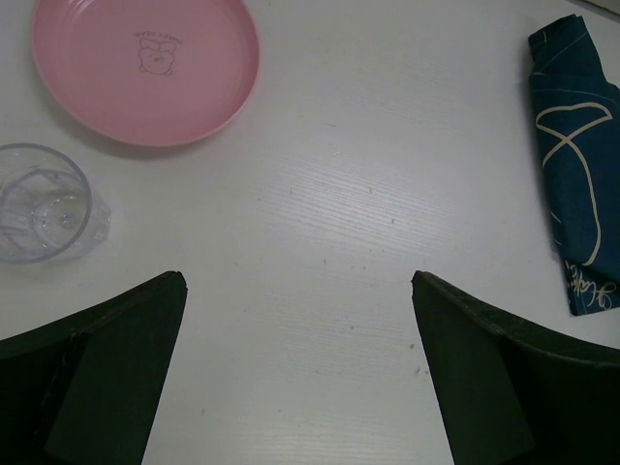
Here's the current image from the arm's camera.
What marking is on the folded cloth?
The folded cloth has light-coloured curved lines and some script-like lettering on it.
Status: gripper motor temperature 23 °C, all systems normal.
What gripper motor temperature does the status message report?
The status message reports a gripper motor temperature of 23 °C.
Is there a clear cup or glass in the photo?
Yes, on the left side.
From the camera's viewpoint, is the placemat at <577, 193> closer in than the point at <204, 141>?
No.
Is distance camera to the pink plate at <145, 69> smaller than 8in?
No.
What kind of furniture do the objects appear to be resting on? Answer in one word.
Table
